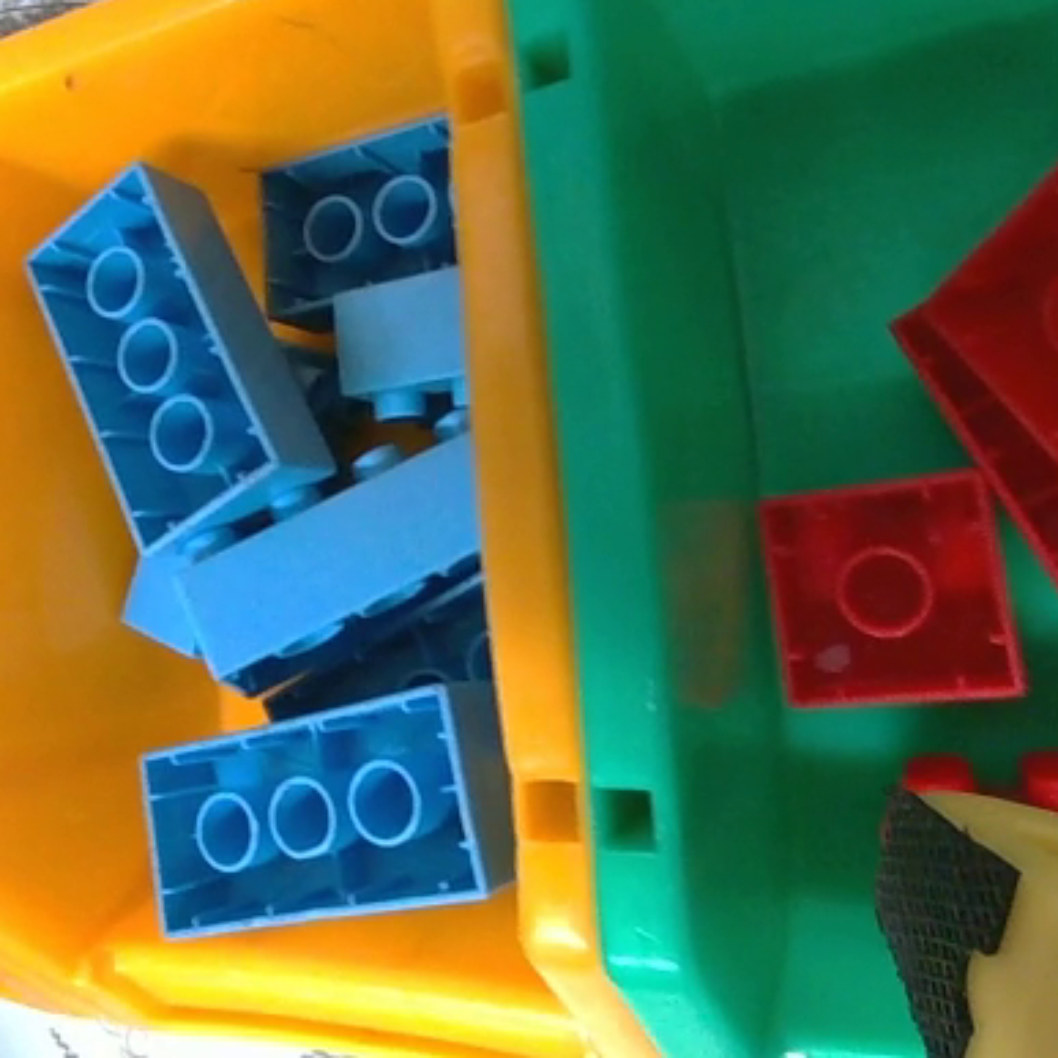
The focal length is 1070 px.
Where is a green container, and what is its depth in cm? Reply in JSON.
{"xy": [821, 20], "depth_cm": 17.3}
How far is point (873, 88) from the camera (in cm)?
18.2
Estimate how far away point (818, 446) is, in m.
0.18
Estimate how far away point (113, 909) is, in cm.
20.2
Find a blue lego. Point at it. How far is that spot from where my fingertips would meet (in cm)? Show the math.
Where the fingertips would meet: pixel (415, 851), depth ~ 9.3 cm
Blue lego: pixel (367, 807), depth ~ 16.9 cm
Forward = object depth - fingertip depth = 16.9 - 9.3 = 7.6 cm
Right of the fingertips ~ -0.7 cm
Down from the fingertips ~ 2.2 cm
Straight-line distance = sqrt(forward**2 + right**2 + down**2) = sqrt(7.6**2 + (-0.7)**2 + 2.2**2) = 7.9 cm
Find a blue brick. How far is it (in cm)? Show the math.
Pixel: (397, 329)
Opposite edges: (396, 281), (406, 417)
Apparent span = sqrt((406 - 396)**2 + (417 - 281)**2) = 136 px
Actual span ~ 2.4 cm
Depth = focal length * actual span / apparent span = 1070 * 2.4 / 136 = 18.9 cm
